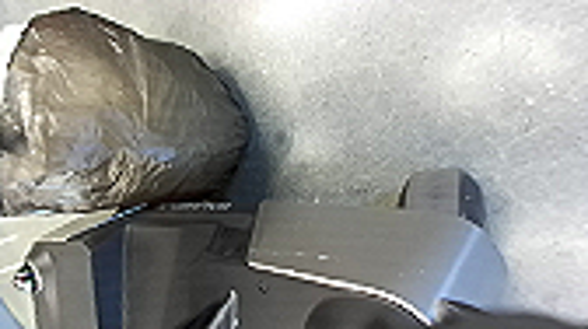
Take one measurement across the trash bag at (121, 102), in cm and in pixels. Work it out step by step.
Actual span ≈ 22.5 cm
Opposite edges: (118, 27), (126, 206)
Span in the image = √((126 − 118)² + (206 − 27)²) = 179 px
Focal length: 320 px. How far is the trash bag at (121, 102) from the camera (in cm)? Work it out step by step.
Distance from the camera = focal length × actual span ÷ span in the image = 320 × 22.5 ÷ 179 = 40.2 cm
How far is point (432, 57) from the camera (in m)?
0.394
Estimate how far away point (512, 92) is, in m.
0.358
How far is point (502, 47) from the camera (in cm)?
35.6
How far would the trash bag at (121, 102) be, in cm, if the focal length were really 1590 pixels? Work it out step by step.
Distance from the camera = focal length × actual span ÷ span in the image = 1590 × 22.5 ÷ 179 = 199.9 cm
